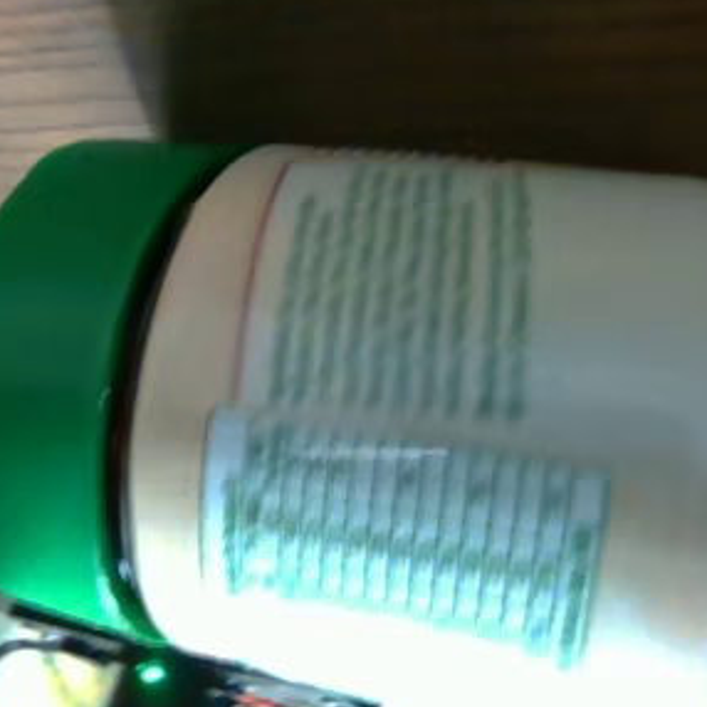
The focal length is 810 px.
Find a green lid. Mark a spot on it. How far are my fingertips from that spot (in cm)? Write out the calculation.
Where the fingertips would meet: at (324, 622), depth ≈ 9.5 cm
Green lid: at (67, 253), depth ≈ 8.4 cm
Forward = object depth - fingertip depth = 8.4 - 9.5 = -1.1 cm
Right of the fingertips ≈ -2.7 cm
Down from the fingertips ≈ -4.3 cm
Distance = √(forward² + right² + down²) = √((-1.1)² + (-2.7)² + (-4.3)²) = 5.2 cm
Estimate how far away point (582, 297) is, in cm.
7.2
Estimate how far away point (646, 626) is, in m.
0.069
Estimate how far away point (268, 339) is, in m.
0.076
